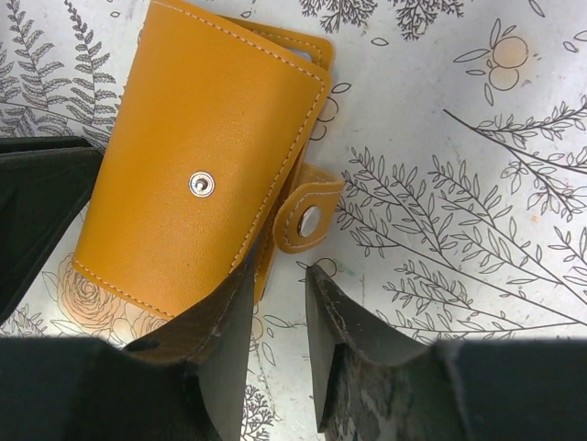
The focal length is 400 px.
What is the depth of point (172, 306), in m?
0.148
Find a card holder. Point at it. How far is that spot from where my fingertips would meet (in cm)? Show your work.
Where the fingertips would meet: at (278, 274), depth ~ 14.9 cm
Card holder: at (207, 184), depth ~ 13.6 cm
Forward = object depth - fingertip depth = 13.6 - 14.9 = -1.3 cm
Right of the fingertips ~ -2.4 cm
Down from the fingertips ~ -3.2 cm
Distance = sqrt(forward**2 + right**2 + down**2) = sqrt((-1.3)**2 + (-2.4)**2 + (-3.2)**2) = 4.2 cm
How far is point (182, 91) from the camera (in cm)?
13.3
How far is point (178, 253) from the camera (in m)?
0.142
